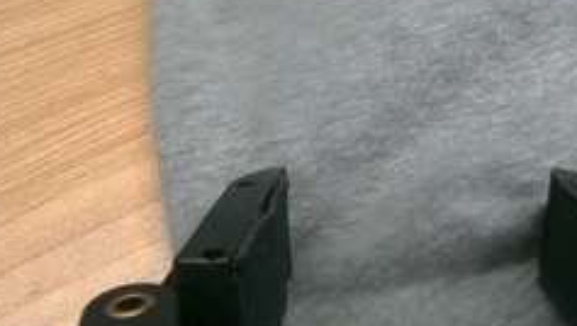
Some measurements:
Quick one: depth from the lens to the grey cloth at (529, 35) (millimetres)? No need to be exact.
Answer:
119
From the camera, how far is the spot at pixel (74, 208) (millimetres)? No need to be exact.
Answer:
125
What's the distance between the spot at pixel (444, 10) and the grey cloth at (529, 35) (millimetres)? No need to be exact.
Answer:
21
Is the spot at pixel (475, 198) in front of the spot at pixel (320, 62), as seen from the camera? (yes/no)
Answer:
Yes.
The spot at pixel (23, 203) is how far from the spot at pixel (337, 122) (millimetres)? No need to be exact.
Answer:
74
